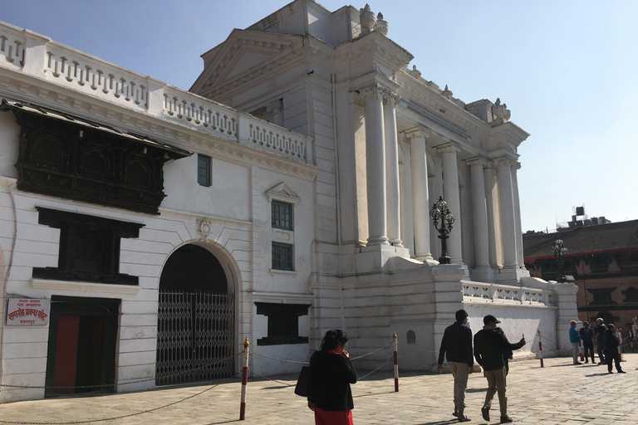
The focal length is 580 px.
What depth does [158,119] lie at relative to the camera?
1862 cm

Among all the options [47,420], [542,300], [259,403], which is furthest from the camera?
[542,300]

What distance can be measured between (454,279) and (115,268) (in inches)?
487

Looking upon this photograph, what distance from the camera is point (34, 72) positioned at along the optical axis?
614 inches

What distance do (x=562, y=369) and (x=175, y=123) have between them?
54.2ft

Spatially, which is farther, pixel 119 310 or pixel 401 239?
pixel 401 239

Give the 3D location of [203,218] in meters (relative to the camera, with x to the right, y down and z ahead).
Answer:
(-3.91, 0.21, 19.78)

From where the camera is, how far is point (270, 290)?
71.7 feet

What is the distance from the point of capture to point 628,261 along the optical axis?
56.3m

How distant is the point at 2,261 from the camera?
1445 cm

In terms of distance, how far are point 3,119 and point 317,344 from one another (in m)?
13.9

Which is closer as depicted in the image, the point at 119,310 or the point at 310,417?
the point at 310,417

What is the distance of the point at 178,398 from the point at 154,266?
187 inches

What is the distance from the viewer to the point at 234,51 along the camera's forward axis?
29219mm

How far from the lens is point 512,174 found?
38.4 meters

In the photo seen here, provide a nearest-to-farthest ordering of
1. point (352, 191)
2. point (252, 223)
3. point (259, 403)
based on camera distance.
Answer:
point (259, 403) → point (252, 223) → point (352, 191)

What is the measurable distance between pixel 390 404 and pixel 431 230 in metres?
22.6

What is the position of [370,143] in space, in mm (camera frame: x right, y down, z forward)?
(2234, -2985, 25078)

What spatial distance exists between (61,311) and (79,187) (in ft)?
11.1

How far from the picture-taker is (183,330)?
18.8 metres

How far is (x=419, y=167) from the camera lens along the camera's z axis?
3027 centimetres

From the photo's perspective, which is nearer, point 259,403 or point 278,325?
point 259,403

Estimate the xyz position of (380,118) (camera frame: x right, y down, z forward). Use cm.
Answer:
(264, -407, 2517)
